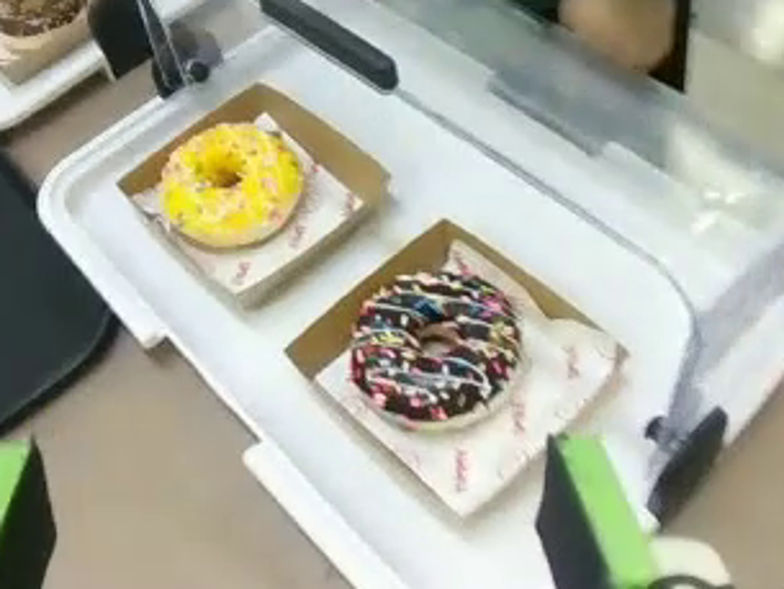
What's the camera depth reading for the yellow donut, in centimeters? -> 61.7
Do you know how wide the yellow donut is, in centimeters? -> 9.2
